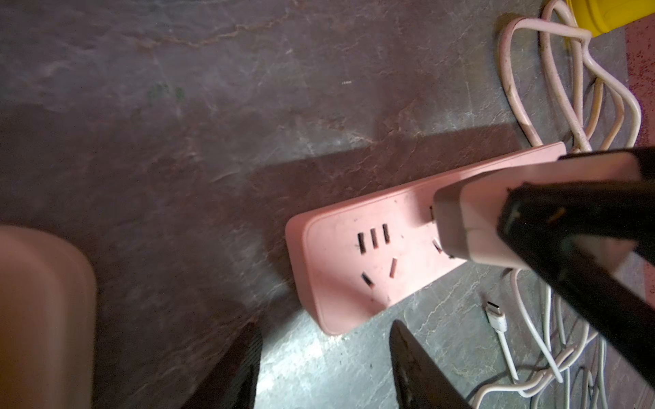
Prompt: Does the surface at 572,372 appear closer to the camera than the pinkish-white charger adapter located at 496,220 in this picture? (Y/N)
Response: N

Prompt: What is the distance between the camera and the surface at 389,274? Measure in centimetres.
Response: Approximately 9.7 cm.

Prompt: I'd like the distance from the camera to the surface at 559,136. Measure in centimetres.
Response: The camera is 24.0 cm from the surface at 559,136.

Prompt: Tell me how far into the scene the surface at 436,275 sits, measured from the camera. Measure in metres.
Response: Its depth is about 0.110 m.

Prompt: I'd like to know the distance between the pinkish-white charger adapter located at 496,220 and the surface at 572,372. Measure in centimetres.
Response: Around 32.9 cm.

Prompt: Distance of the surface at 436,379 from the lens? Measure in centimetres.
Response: 6.5 cm or so.

